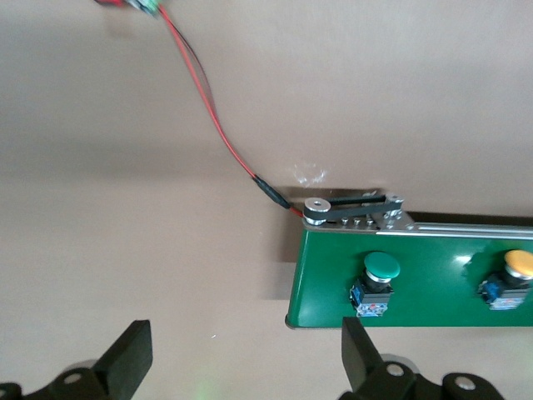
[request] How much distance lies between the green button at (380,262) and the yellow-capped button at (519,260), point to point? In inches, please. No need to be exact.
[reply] 7 inches
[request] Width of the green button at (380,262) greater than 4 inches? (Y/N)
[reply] N
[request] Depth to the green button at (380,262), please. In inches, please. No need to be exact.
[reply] 14 inches
